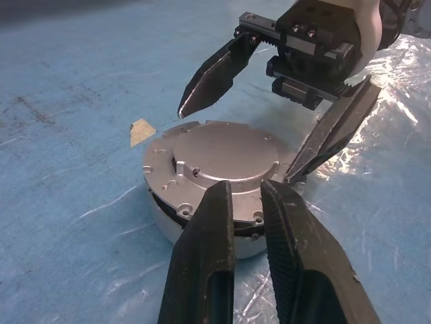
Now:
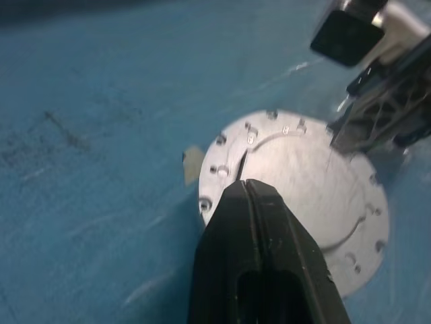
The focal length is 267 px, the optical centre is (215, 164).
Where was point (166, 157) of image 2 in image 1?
[116, 127]
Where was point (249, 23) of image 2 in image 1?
[205, 20]
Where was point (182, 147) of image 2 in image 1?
[131, 120]
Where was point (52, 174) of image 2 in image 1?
[23, 141]
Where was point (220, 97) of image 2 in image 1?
[169, 82]
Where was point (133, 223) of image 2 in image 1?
[85, 173]
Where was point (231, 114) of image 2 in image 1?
[176, 95]
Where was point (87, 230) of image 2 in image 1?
[49, 178]
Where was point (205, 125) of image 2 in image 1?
[152, 104]
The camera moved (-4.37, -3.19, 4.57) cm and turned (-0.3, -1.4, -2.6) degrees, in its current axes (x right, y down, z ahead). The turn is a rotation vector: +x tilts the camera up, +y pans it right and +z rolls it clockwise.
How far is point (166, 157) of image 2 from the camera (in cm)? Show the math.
Match in image 1: (116, 127)
Lens distortion: small
Without the rotation = (116, 127) rotated by (0.3, 1.4, 2.6) degrees = (125, 122)
Parallax in x = 125 - 166 = -41 px
Pixels from centre = 125 - 215 = -90 px
Depth = (focal length * move right - pixels from centre * move ahead) / parallax = (267 * (-4.37) - (-90) * 4.57) / (-41) = (-1166.79 - (-411.3)) / (-41) = -755.49 / (-41) = 18.4 cm
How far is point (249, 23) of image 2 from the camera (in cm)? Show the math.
Match in image 1: (205, 20)
Lens distortion: small
Without the rotation = (205, 20) rotated by (0.3, 1.4, 2.6) degrees = (218, 18)
Parallax in x = 218 - 249 = -31 px
Pixels from centre = 218 - 215 = 3 px
Depth = (focal length * move right - pixels from centre * move ahead) / parallax = (267 * (-4.37) - 3 * 4.57) / (-31) = (-1166.79 - 13.71) / (-31) = -1180.5 / (-31) = 38.1 cm
